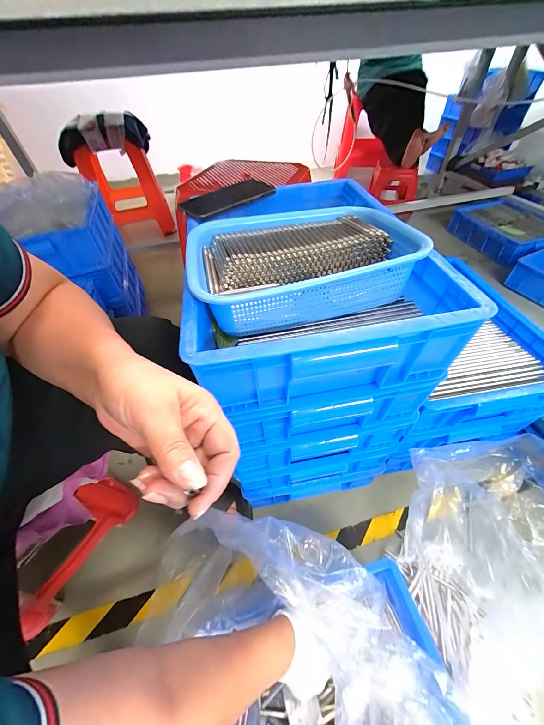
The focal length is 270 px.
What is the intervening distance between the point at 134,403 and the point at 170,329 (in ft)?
0.653

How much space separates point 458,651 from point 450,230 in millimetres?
1685

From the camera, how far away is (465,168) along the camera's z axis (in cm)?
164.9

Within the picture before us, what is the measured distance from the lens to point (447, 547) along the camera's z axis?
0.541m

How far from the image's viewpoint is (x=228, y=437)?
0.632ft

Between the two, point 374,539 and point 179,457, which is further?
point 374,539

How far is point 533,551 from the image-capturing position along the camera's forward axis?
0.535 m

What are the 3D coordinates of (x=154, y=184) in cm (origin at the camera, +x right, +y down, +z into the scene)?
(-54.7, -83.0, 127.4)

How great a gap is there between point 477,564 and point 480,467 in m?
0.183

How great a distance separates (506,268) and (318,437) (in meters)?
1.369

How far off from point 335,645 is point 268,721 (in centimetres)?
33.7

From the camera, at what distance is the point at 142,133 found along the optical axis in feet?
3.758

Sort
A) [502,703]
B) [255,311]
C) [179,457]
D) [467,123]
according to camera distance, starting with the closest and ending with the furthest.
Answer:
1. [179,457]
2. [255,311]
3. [502,703]
4. [467,123]

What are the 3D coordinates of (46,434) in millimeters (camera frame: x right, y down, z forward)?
(-261, 84, 315)

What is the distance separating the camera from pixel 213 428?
19.2cm

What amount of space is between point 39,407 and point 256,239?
341 mm

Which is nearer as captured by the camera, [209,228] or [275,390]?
[275,390]

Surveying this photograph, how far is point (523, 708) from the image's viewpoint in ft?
1.336

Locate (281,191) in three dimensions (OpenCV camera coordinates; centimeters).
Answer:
(1.6, -30.9, 49.4)

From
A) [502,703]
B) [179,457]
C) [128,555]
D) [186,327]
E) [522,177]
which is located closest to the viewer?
[179,457]

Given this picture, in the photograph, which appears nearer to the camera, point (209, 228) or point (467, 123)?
point (209, 228)

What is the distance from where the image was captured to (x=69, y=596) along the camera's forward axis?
0.525m

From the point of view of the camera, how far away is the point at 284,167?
723 millimetres
